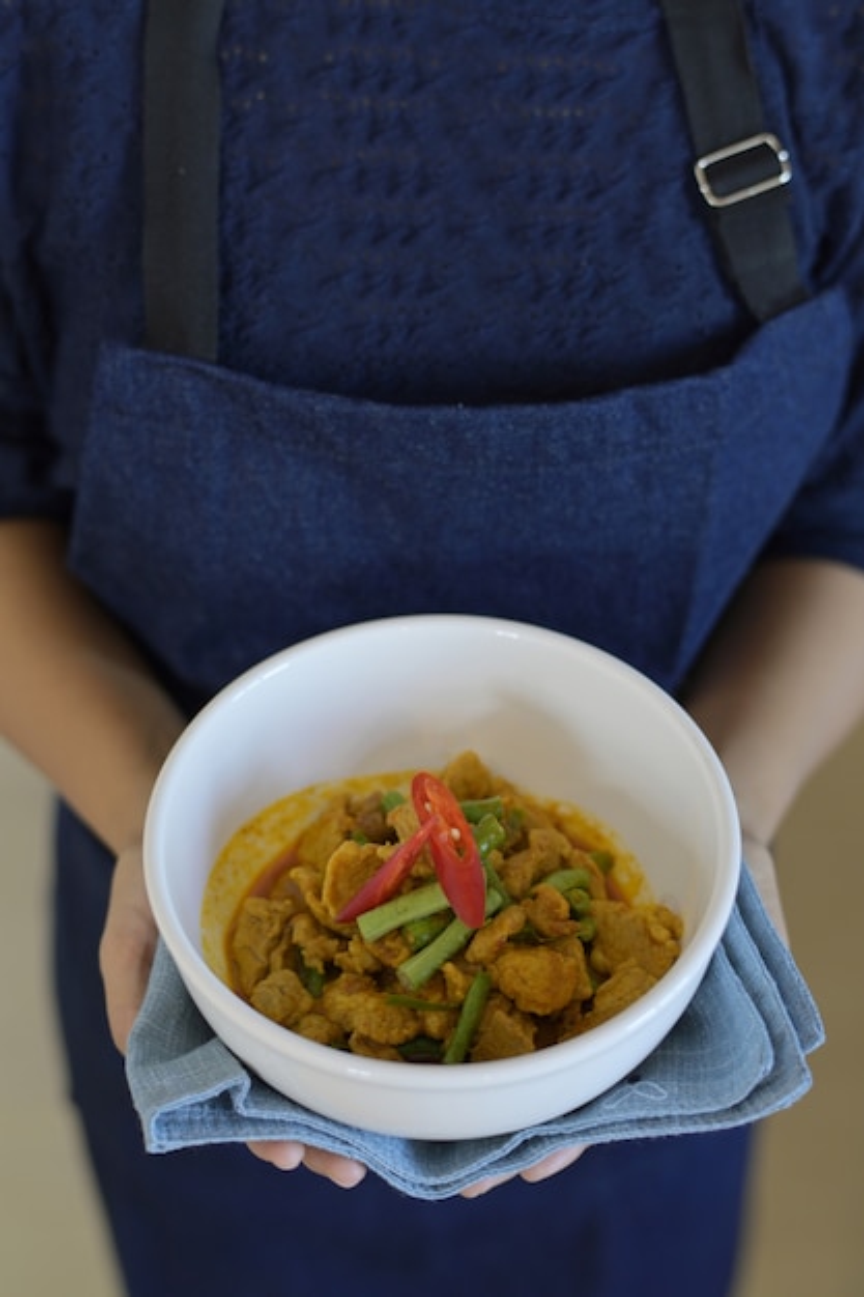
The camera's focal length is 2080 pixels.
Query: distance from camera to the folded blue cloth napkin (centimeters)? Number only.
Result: 60.6
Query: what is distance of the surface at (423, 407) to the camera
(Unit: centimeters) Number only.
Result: 70.2
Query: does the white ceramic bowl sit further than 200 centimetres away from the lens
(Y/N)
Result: N
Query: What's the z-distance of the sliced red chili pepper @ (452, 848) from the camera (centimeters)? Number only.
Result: 61.7
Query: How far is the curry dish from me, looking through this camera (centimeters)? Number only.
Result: 62.1
